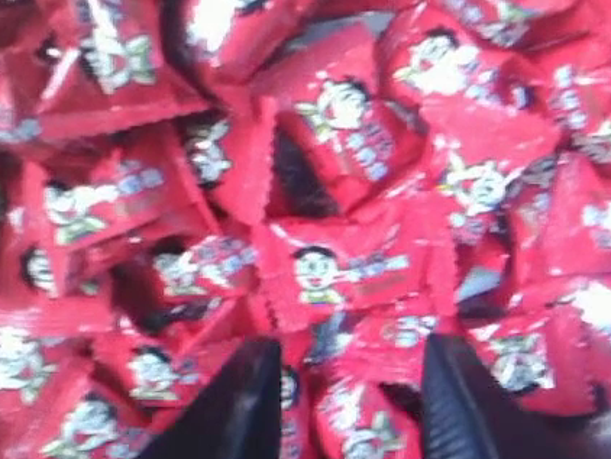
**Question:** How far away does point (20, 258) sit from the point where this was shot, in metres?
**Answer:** 0.163 metres.

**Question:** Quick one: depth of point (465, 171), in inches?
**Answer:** 5.9 inches.

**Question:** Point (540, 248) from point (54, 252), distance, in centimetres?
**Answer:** 10.7 centimetres.

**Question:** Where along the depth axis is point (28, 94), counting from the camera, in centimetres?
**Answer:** 13.6 centimetres.

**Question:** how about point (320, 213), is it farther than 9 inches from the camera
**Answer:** Nope.

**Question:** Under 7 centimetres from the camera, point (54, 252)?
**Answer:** Nope.

